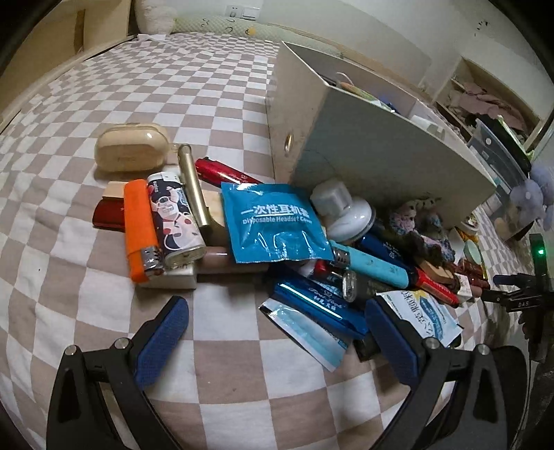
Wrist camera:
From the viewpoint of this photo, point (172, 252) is 10.2 cm away.
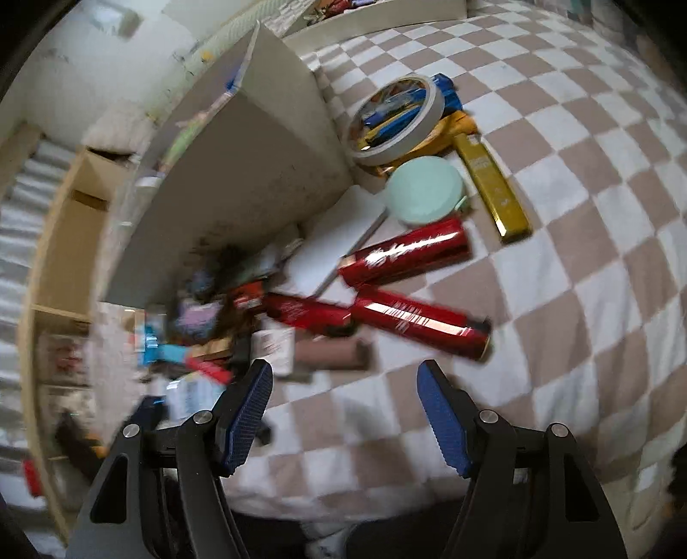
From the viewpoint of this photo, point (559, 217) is 12.5 cm away.
